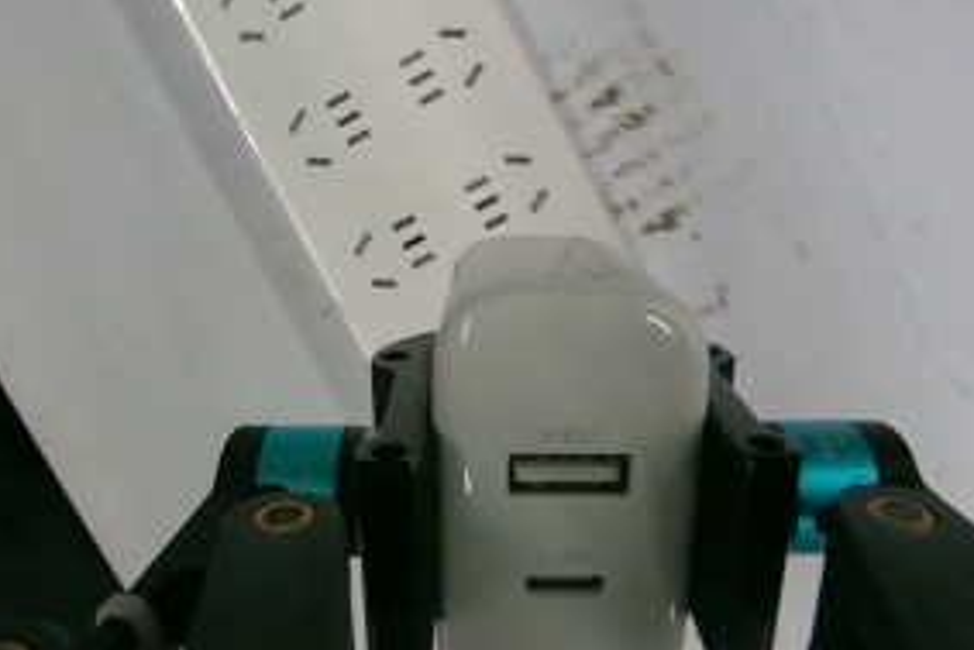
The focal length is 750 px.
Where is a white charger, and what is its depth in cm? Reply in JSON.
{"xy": [573, 366], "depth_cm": 8.3}
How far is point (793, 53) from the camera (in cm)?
24.6
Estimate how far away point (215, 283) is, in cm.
26.6
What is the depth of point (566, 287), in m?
0.082
